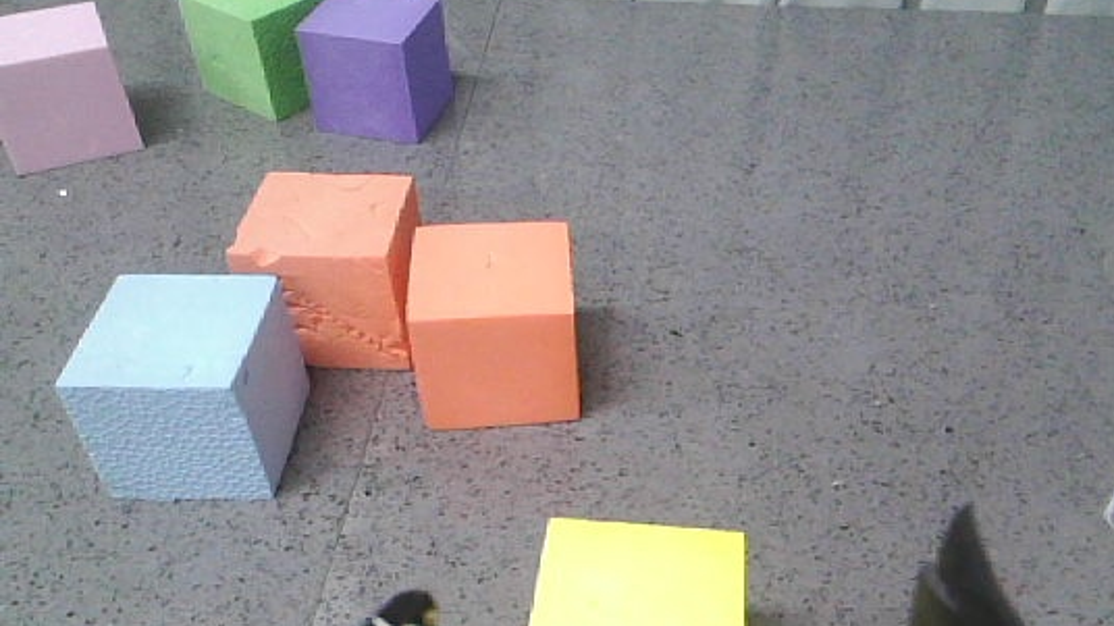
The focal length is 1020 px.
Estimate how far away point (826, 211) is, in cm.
53.9
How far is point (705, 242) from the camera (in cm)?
51.6
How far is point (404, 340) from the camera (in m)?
0.43
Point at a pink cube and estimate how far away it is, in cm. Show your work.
Location: (67, 111)
Edge pixels: (43, 9), (75, 160)
Size in pixels = √((75 − 43)² + (160 − 9)²) = 154 px
True size ≈ 8.0 cm
Distance from the camera = focal length × true size ÷ size in pixels = 1020 × 8.0 ÷ 154 = 53.0 cm
